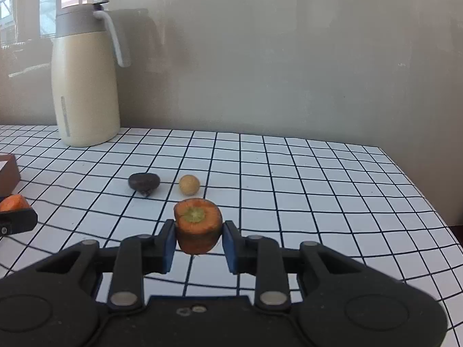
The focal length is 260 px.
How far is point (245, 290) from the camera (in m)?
0.21
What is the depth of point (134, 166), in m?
0.40
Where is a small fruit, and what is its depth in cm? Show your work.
Pixel: (189, 184)
Endpoints: (179, 185), (199, 185)
Apparent span = 199 − 179 = 20 px
Actual span ≈ 2.7 cm
Distance = focal length × actual span / apparent span = 260 × 2.7 / 20 = 35.1 cm
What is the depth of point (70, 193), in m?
0.33
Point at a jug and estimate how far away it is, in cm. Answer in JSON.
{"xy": [83, 81], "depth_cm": 40.0}
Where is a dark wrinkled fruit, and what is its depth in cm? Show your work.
Pixel: (144, 182)
Endpoints: (138, 191), (148, 172)
Apparent span = √((148 − 138)² + (191 − 172)²) = 21 px
Actual span ≈ 2.8 cm
Distance = focal length × actual span / apparent span = 260 × 2.8 / 21 = 34.7 cm
